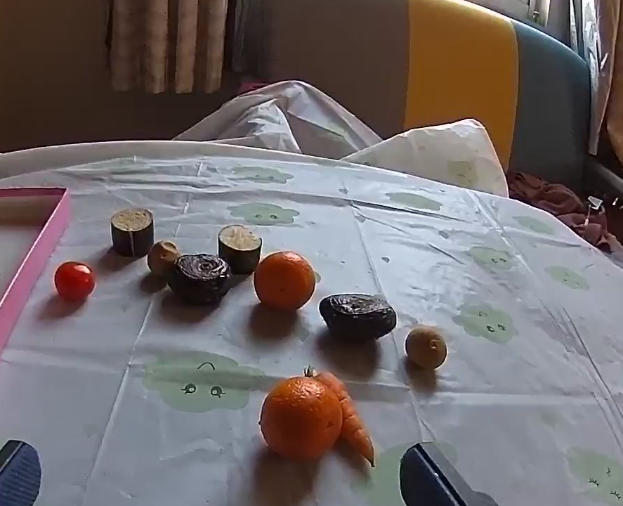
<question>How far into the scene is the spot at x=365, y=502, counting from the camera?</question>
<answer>17.8 centimeters</answer>
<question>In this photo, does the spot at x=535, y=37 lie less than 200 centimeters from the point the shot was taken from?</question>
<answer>yes</answer>
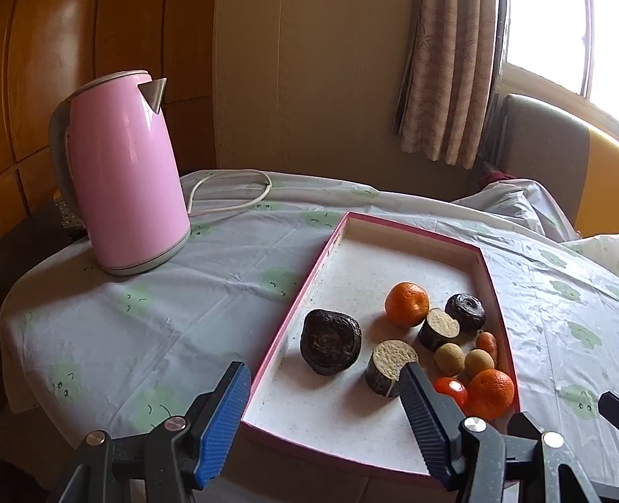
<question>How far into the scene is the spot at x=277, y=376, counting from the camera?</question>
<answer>20.1 centimeters</answer>
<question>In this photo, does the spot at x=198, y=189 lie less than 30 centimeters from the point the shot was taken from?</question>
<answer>no</answer>
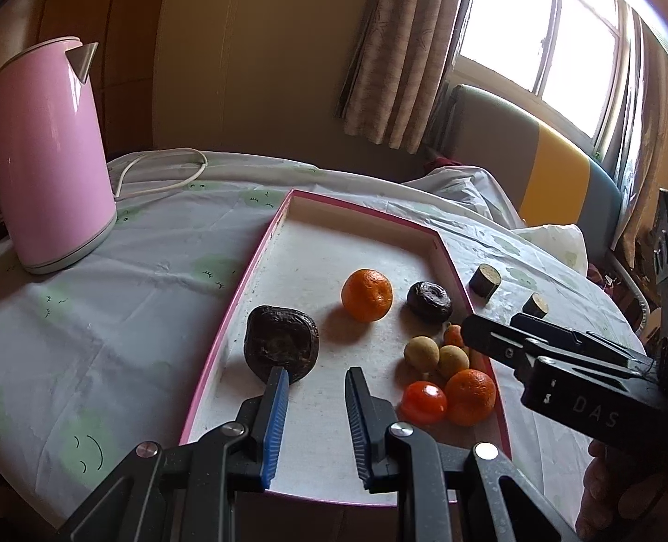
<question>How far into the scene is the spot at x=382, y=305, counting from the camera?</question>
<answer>20.9 centimeters</answer>
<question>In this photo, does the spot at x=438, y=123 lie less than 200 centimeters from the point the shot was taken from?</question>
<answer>yes</answer>
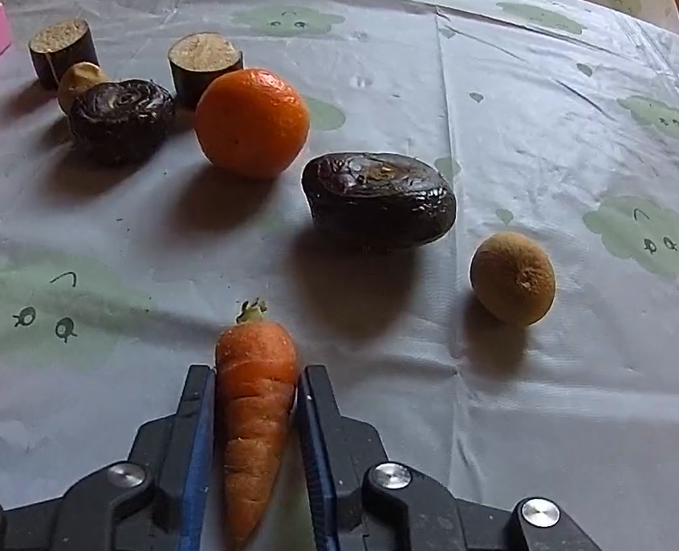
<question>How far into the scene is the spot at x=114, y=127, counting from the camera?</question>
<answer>16.5 centimeters</answer>
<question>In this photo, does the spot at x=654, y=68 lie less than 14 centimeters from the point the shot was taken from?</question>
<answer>no</answer>
